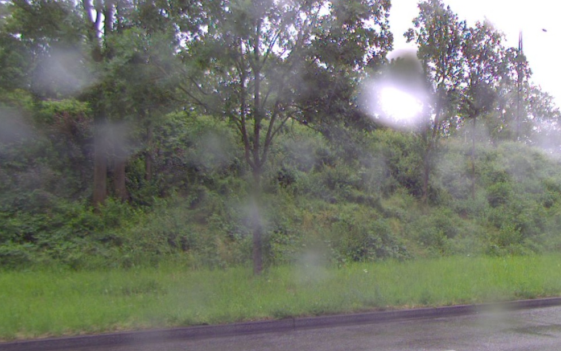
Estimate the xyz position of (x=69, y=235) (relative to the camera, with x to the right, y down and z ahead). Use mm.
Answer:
(-5440, 1547, 15862)

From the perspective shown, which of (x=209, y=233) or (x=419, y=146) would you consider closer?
(x=209, y=233)

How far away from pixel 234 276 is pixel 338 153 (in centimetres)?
364

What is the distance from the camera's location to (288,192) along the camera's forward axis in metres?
20.9

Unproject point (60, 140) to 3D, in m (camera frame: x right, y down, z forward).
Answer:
(-7.30, -1.08, 20.69)

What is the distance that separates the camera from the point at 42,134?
19.8m

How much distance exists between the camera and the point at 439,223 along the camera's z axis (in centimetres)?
2043

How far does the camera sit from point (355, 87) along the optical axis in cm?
1149

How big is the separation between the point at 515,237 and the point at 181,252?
1332cm

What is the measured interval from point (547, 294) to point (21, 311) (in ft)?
33.6

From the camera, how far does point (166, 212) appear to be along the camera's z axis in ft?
57.9

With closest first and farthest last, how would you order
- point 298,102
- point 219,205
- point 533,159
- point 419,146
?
point 298,102 → point 219,205 → point 419,146 → point 533,159

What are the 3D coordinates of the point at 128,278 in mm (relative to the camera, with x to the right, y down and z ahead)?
(-3241, 2187, 12888)

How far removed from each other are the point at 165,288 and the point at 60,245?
464cm

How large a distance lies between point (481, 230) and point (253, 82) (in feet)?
38.1

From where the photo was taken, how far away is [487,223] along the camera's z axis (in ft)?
70.7

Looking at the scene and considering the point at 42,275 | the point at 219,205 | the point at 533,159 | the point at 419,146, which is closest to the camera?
the point at 42,275

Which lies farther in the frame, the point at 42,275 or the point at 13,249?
the point at 13,249

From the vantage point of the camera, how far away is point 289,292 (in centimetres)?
1126

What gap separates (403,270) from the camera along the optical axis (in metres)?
14.6

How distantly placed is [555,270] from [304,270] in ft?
22.4

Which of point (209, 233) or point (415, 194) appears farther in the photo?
point (415, 194)

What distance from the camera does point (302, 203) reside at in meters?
20.8
